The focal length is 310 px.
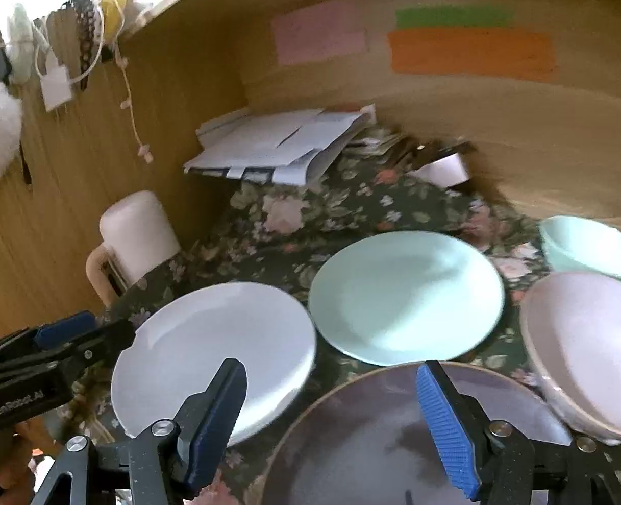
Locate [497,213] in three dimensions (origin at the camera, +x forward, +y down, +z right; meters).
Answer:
(0.315, -0.050, 0.213)

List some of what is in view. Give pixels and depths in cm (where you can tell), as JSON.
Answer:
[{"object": "mint bowl", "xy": [594, 246], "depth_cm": 26.5}, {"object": "purple plate", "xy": [390, 502], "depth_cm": 13.8}, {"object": "wooden back wall", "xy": [568, 129], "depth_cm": 26.0}, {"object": "pink bowl", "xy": [604, 349]}, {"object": "white plate", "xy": [216, 349], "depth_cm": 27.9}, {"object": "mint plate", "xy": [405, 297], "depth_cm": 29.0}]

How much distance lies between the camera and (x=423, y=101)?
0.36 meters

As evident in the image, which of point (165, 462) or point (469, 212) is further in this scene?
point (469, 212)

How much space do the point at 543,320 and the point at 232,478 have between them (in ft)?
0.83

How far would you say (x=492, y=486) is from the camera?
45 millimetres

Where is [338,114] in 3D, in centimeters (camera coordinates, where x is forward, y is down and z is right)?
(36.2, -17.0, 3.1)

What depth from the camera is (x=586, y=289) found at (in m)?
0.19

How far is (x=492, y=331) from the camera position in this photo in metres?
0.23

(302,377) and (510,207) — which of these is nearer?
(302,377)

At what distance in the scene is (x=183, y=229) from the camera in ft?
1.42

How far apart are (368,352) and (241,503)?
0.15 meters

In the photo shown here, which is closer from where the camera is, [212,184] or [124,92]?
[124,92]

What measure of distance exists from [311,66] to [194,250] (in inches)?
12.06

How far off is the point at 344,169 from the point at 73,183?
1.036 feet

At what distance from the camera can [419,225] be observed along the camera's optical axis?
33.5 centimetres

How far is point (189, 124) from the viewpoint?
412mm

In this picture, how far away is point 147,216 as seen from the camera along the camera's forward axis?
0.31 metres
